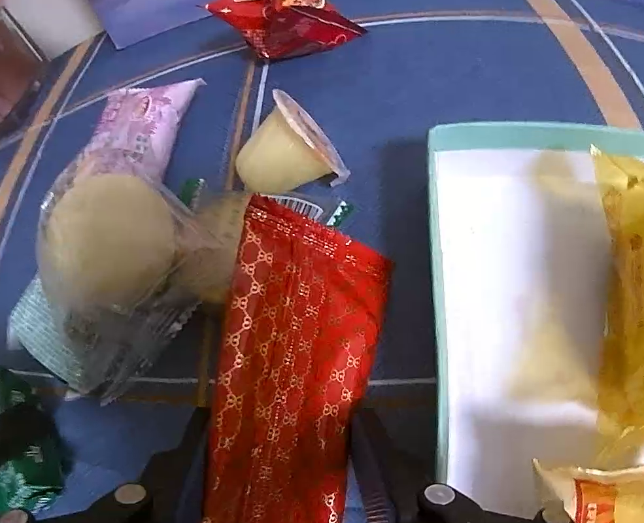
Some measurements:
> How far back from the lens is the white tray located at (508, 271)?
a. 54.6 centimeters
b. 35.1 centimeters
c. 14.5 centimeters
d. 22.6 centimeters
c
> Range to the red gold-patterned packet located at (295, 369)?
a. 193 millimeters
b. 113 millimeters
b
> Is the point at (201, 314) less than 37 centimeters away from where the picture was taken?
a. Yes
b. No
a
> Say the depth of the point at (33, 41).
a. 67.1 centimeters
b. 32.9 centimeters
b
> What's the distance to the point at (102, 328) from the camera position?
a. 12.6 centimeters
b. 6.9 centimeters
a
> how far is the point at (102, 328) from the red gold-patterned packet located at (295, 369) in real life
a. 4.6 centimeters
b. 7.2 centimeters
b
